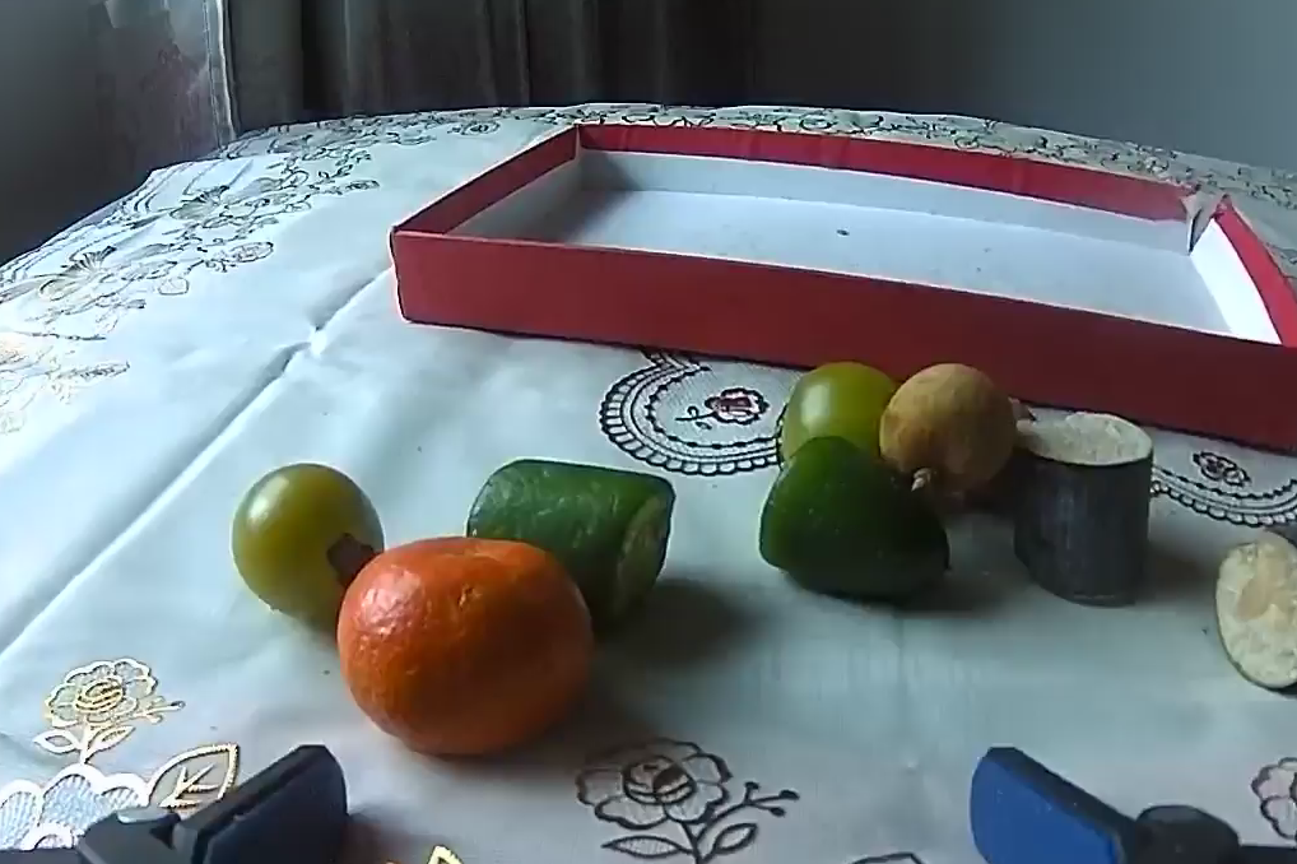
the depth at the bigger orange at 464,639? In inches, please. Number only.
5.8

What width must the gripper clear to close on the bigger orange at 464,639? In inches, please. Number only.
1.7

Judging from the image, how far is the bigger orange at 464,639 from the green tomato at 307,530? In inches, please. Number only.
2.3

